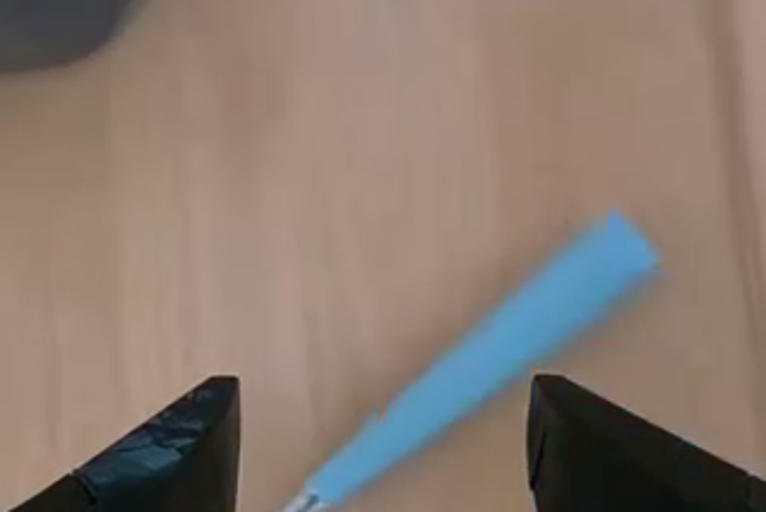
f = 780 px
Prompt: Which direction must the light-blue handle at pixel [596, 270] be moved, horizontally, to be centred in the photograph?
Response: Left

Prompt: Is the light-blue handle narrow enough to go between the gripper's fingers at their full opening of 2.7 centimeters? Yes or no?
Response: Yes

